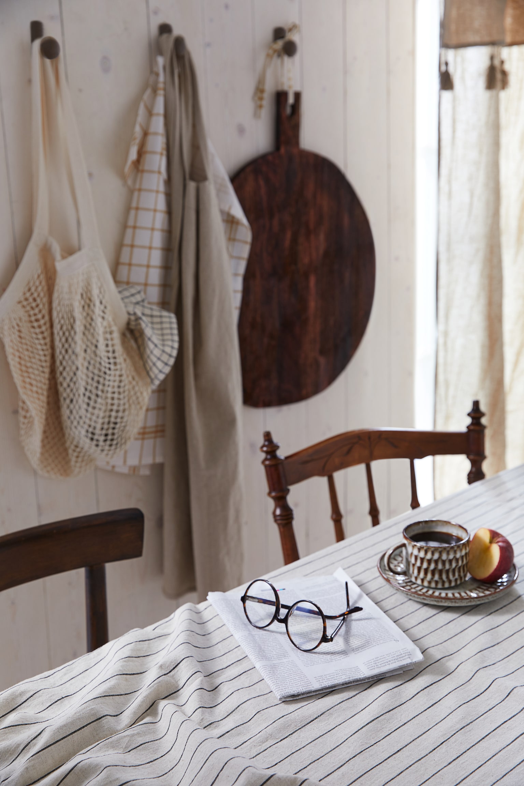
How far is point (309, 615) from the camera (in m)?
0.774
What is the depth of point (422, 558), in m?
0.838
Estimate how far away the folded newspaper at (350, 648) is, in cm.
71.6
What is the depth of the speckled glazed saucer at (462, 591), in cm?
82.7
